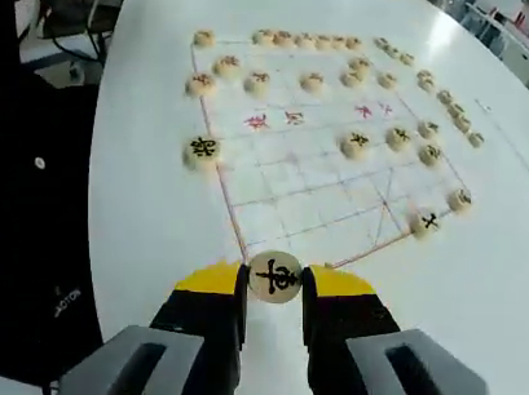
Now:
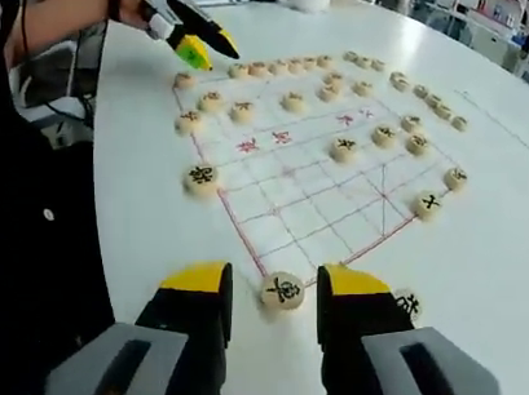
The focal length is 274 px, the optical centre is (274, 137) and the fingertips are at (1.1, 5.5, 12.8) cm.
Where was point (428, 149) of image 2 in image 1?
[440, 162]
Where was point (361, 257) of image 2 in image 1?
[350, 263]
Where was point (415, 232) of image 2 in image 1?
[409, 249]
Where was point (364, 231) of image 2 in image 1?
[357, 238]
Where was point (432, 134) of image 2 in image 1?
[447, 147]
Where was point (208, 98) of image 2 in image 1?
[225, 63]
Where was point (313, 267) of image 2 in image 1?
[299, 266]
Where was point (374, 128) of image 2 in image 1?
[390, 127]
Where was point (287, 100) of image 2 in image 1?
[308, 79]
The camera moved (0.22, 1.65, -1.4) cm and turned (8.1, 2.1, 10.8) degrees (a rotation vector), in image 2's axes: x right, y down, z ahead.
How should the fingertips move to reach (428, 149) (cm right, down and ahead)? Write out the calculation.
Same point in image 1: (440, 162)
Lens distortion: too large to triangulate
Depth ≈ 28.1 cm
Right of the camera ≈ 17.8 cm
Down from the camera ≈ 1.3 cm
From the fingertips = (right, down, depth) - fingertips = (17.8, 1.3, 28.1) - (1.1, 5.5, 12.8) = (16.7, -4.2, 15.3) cm
Would the fingertips close on that exact spot? no
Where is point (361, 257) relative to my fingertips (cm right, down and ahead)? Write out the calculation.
Same point in image 1: (350, 263)
Lens distortion: large, but it has little effect on this depth
Corrected for the turn = (350, 263) rotated by (-8.1, -2.1, -10.8) degrees = (372, 294)
Shift in y = 294 - 257 = 37 px
Pixels from centre = 294 - 137 = 157 px
Depth = (focal length · move down - pixels from centre · move ahead) / shift = (274 · 1.65 - 157 · (-1.4)) / 37 = (452.1 - (-219.8)) / 37 = 671.9 / 37 = 18.2 cm
Right of the camera ≈ 6.4 cm
Down from the camera ≈ 8.9 cm
From the fingertips = (right, down, depth) - fingertips = (6.4, 8.9, 18.2) - (1.1, 5.5, 12.8) = (5.3, 3.4, 5.4) cm
Would the fingertips close on that exact spot? no
